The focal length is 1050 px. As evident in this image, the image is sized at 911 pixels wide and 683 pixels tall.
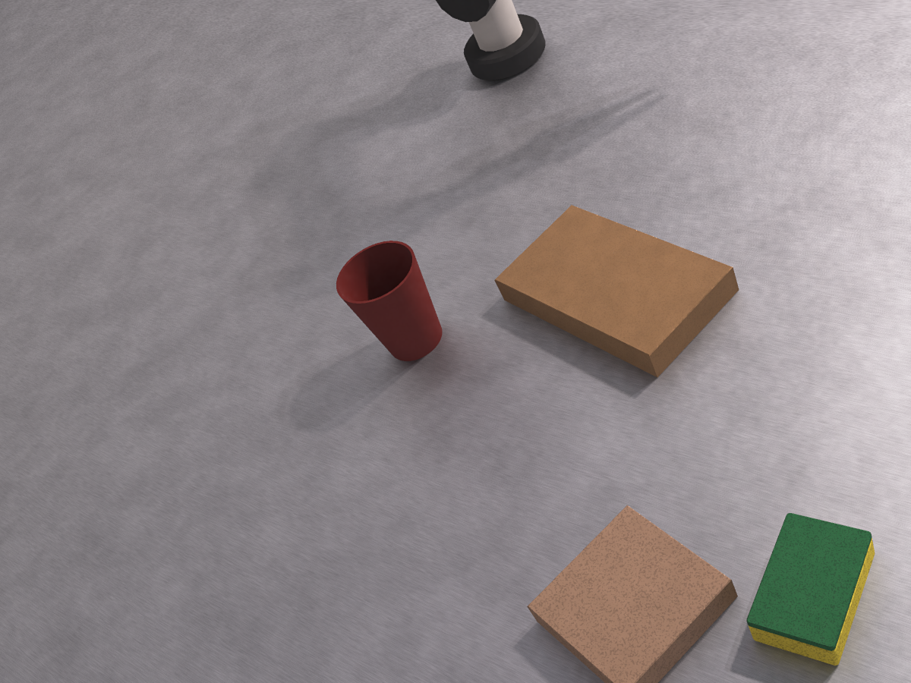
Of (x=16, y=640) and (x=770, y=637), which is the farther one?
(x=16, y=640)

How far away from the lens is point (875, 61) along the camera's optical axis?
3.945 feet

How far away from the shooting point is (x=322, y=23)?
1801 mm

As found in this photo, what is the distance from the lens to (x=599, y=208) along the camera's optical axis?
1212 mm

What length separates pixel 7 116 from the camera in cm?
204.9

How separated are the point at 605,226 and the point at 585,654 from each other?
48.8 cm

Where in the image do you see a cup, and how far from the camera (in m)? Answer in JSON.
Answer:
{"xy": [397, 310], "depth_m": 1.092}

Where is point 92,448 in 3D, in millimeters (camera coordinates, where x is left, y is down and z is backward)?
(437, 129, -1266)

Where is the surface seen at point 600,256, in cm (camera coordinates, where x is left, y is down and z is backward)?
(-15.3, -9.0, -110.7)

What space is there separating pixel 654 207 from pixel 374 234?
36.5cm

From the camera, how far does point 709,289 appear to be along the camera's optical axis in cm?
101.8

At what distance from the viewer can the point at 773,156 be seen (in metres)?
1.160

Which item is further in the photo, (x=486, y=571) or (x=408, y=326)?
(x=408, y=326)

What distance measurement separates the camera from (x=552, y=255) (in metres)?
1.136

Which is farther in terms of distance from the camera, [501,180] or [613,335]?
[501,180]

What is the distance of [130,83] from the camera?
6.352 feet

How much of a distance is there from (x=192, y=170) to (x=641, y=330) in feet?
2.910

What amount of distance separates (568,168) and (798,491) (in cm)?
54.7

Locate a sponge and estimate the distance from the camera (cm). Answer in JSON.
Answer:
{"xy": [811, 587], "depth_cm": 78.7}
